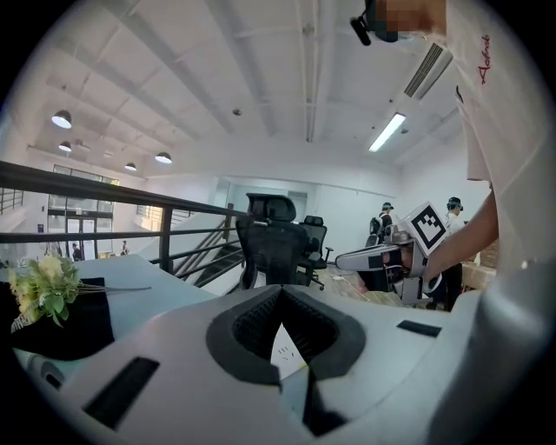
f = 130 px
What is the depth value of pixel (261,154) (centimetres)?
Roughly 375.2 centimetres from the viewpoint.
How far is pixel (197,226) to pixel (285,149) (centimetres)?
roughly 318.1 centimetres
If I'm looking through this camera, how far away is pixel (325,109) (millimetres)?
Close to 2177 millimetres.
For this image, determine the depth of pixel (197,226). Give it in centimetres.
It's about 264.3 centimetres away.
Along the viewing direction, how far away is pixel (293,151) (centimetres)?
That's 359.7 centimetres.
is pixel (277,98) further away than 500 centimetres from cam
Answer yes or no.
No
